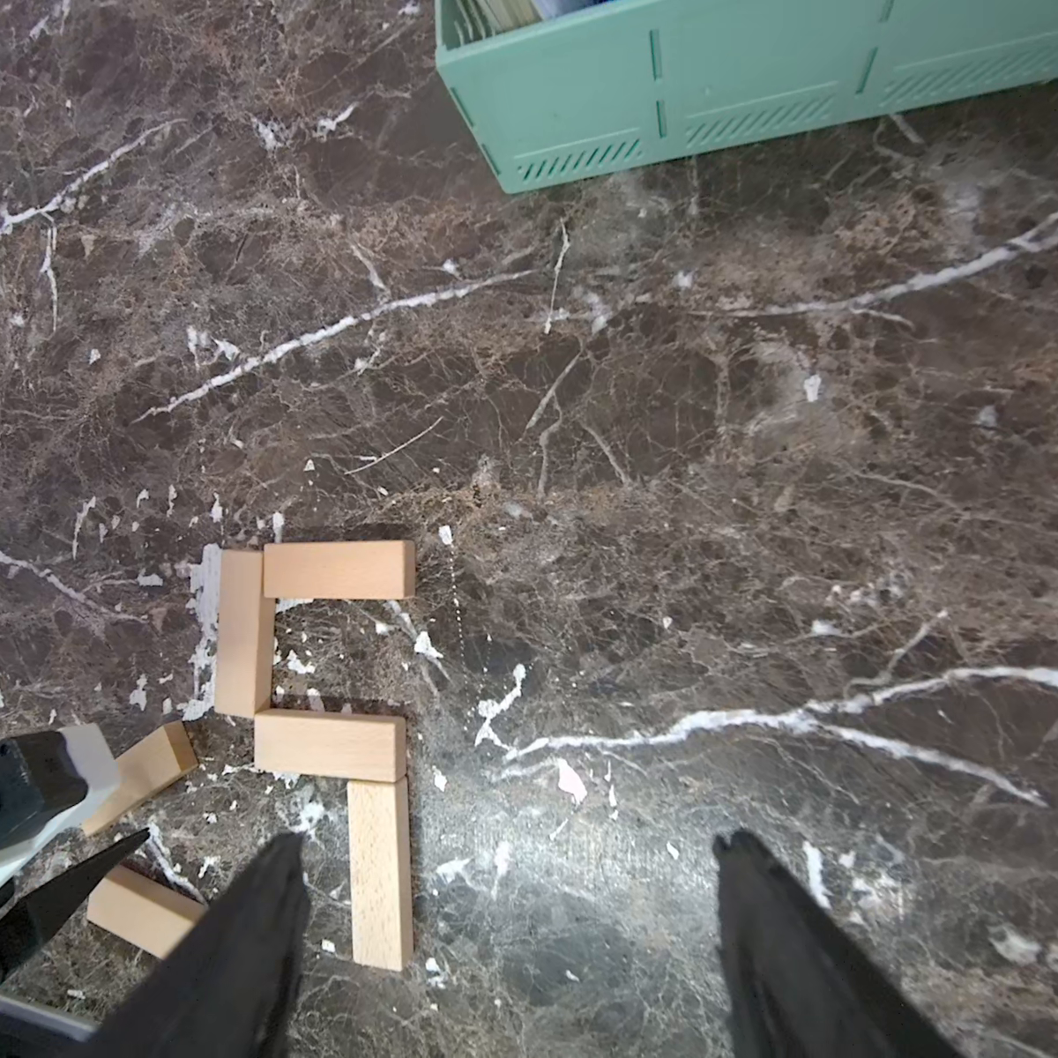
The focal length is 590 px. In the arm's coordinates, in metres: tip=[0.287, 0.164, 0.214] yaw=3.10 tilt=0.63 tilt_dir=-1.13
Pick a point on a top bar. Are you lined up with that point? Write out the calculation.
Top bar: pixel (337, 567)
Where the gripper would land if it went straight down: (645, 680)
Offset right in the picture ≈ -0.164 m
Offset up in the picture ≈ 0.050 m
Picture right, in the arm's axes = (cos(yaw), sin(yaw)) = (cos(3.10), sin(3.10)) = (-0.999, 0.042)
Picture up, in the arm's axes = (-sin(yaw), cos(yaw)) = (-0.042, -0.999)
Move = offset right × picture right + offset up × picture up = -0.164 × (-0.999, 0.042) + 0.050 × (-0.042, -0.999) = (0.162, -0.057) m
Goal = tip + move = (0.287, 0.164) + (0.162, -0.057) = (0.449, 0.107) m
Length of the move = √(0.162² + (-0.057)²) = 0.172 m
Lined up (within 0.02 m)? 0.172 ≥ 0.02, so no
